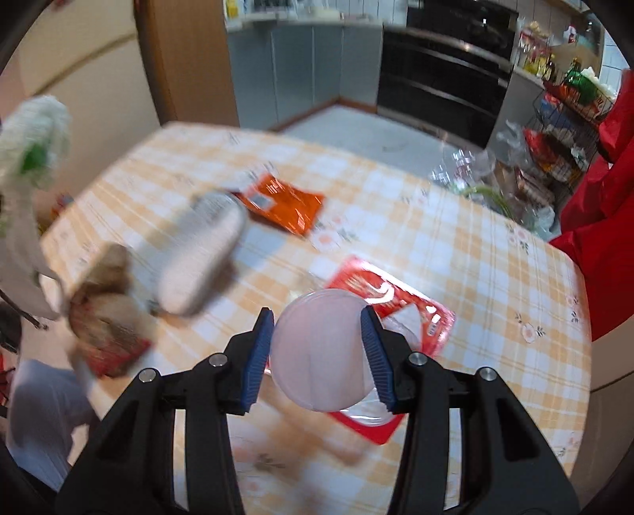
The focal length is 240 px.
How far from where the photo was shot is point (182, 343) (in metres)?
0.229

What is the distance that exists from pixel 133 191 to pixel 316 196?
0.392 meters

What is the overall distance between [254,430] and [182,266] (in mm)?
186

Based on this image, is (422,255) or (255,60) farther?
(255,60)

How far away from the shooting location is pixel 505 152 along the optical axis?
939 millimetres

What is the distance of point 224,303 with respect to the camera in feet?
0.852

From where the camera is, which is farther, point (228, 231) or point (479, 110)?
point (479, 110)

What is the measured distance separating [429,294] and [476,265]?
9.8cm

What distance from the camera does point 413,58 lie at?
116.6 cm

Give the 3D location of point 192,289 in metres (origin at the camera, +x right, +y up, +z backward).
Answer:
(-0.133, -0.038, -0.233)

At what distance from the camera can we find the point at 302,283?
27.7cm

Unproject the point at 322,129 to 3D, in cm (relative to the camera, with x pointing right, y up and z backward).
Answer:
(3.1, 84.3, -150.1)

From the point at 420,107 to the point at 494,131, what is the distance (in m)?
0.575

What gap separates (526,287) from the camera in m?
0.265

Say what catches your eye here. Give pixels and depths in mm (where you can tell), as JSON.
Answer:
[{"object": "red wrapper", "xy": [420, 309], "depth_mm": 206}, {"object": "round clear lid", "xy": [317, 353]}]

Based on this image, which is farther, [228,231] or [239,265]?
[239,265]

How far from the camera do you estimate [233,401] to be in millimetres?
61

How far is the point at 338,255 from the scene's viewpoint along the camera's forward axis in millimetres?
300
